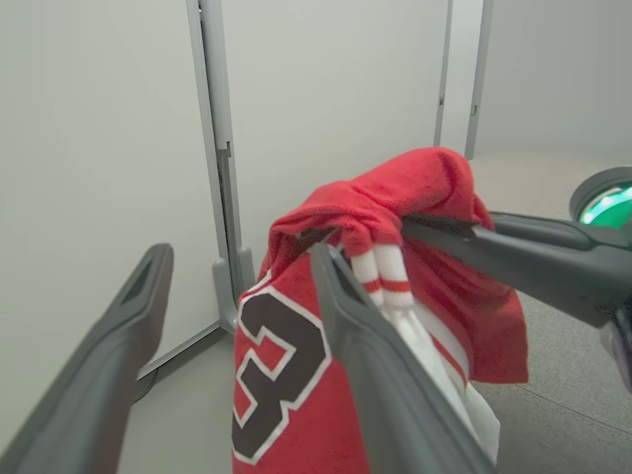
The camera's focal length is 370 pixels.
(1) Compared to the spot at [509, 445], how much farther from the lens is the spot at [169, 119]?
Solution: Around 250 mm, I think.
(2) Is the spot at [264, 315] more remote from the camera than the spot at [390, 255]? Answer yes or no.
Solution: Yes.
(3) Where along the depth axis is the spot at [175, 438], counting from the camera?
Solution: 673 mm or so.
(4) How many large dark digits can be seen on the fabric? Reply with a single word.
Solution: One
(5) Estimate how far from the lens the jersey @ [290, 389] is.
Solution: Approximately 133 mm.
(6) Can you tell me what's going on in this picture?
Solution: Robotic grippers are handling a red jersey with white trim in front of pale panels.
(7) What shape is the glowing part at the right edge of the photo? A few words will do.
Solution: Rounded, like a circle
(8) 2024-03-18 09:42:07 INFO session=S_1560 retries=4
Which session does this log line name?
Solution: The log line names session S_1560.
